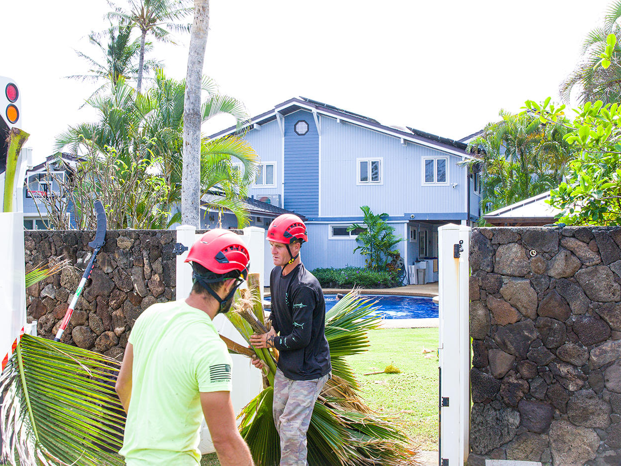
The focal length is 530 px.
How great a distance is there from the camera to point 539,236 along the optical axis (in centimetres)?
432

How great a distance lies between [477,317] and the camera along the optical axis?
14.6ft

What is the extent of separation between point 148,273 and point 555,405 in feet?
12.4

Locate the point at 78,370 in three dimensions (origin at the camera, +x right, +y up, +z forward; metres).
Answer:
(-1.51, -0.90, 3.47)

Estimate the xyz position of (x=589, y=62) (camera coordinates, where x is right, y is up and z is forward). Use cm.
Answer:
(817, 500, 1547)

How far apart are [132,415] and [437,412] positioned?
4.45 metres

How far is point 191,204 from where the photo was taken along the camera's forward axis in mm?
8593

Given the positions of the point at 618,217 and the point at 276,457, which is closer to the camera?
the point at 276,457

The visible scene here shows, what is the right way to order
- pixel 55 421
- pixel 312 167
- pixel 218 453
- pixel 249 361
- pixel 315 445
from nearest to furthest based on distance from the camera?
pixel 218 453
pixel 55 421
pixel 315 445
pixel 249 361
pixel 312 167

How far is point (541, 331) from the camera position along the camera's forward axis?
4.31 metres

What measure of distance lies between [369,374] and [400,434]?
322 centimetres

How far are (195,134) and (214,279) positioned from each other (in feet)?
22.8

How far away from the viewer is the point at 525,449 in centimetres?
435

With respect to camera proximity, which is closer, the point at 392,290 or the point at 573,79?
the point at 573,79

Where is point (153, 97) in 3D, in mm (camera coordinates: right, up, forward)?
(-3872, 3338, 13146)

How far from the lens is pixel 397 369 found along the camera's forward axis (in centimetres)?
743

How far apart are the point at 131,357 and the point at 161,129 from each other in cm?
1124

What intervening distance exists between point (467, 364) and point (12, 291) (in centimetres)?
345

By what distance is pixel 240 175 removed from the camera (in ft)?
45.3

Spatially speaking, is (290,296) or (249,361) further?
(249,361)

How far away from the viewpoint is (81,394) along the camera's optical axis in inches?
131

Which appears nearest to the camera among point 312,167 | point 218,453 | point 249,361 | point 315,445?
point 218,453

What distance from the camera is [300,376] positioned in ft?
11.6
